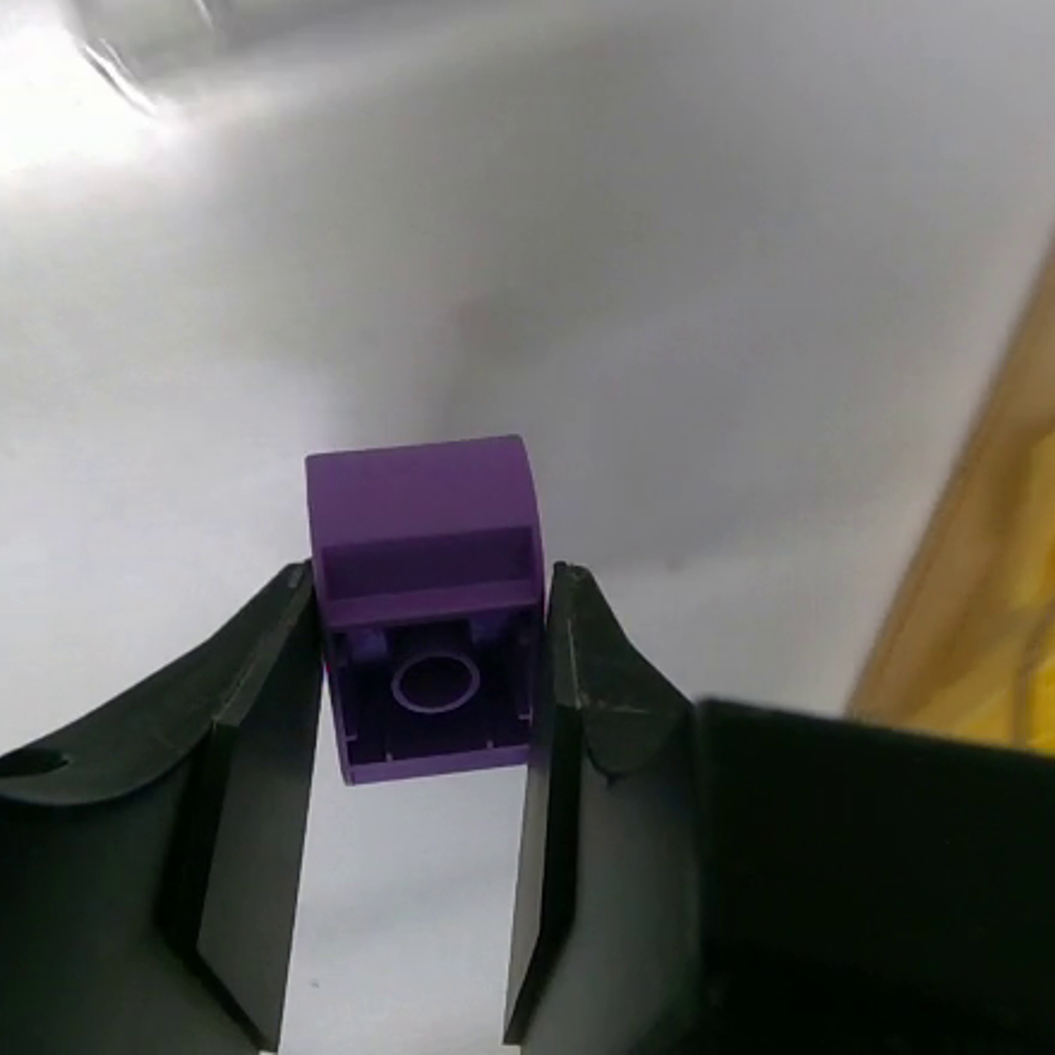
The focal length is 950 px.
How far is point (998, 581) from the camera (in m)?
0.203
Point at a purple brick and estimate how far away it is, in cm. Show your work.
Position in the image: (427, 545)
Endpoints: (415, 446), (451, 771)
Apparent size = √((451 − 415)² + (771 − 446)²) = 327 px
Physical size ≈ 5.1 cm
Distance = focal length × physical size / apparent size = 950 × 5.1 / 327 = 14.8 cm
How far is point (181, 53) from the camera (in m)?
0.155
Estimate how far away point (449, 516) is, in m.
0.138
